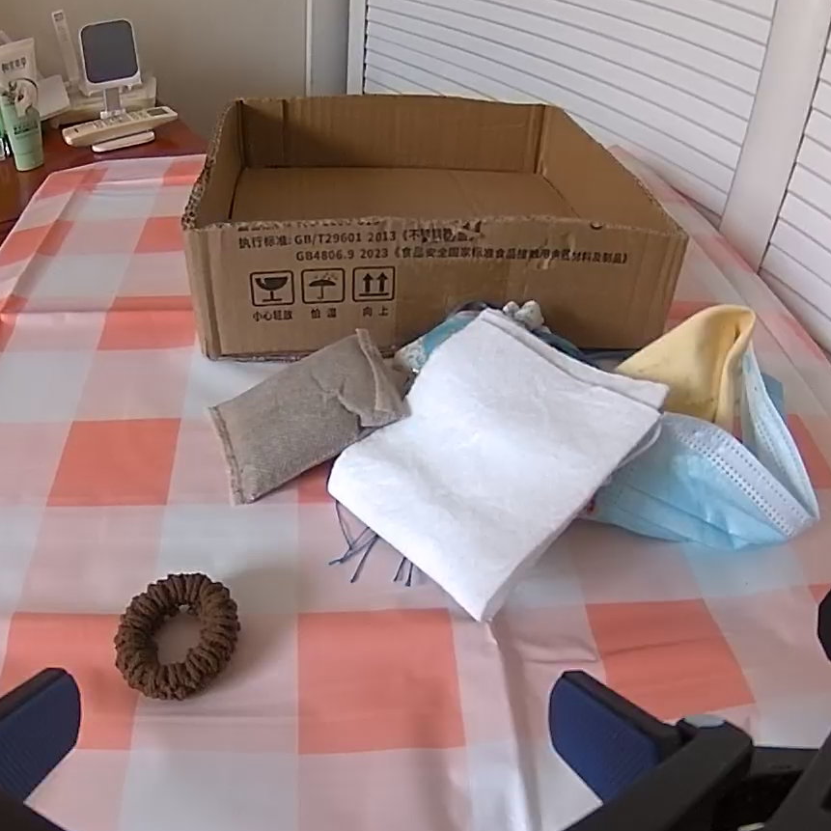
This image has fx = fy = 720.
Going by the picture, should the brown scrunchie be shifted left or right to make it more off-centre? left
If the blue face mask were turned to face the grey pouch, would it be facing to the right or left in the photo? left
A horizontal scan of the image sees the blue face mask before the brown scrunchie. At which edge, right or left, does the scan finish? left
